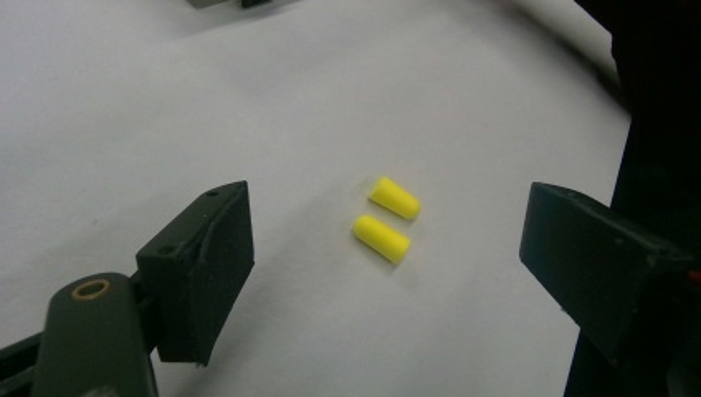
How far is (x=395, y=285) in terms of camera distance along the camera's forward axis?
15.7 centimetres

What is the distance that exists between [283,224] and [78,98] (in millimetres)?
96

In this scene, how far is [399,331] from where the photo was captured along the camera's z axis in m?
0.15

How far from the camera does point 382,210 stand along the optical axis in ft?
0.57

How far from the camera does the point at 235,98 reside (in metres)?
0.17

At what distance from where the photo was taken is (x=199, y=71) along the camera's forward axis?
17.2 centimetres

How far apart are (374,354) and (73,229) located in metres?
0.12

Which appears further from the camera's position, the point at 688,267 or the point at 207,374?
the point at 207,374

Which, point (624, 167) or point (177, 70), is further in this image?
point (624, 167)

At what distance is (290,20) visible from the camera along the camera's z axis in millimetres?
217

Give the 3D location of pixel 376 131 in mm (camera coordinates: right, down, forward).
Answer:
(14, -37, 199)

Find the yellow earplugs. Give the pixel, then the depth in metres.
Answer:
(382, 239), 0.154 metres

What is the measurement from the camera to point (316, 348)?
13.2cm

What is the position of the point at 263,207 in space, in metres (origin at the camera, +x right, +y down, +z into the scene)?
(-0.036, 0.004, 0.151)

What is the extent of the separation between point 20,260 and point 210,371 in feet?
0.22

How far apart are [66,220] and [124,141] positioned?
3.7 centimetres

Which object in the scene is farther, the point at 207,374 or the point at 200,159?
the point at 200,159

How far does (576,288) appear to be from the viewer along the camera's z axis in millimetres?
82
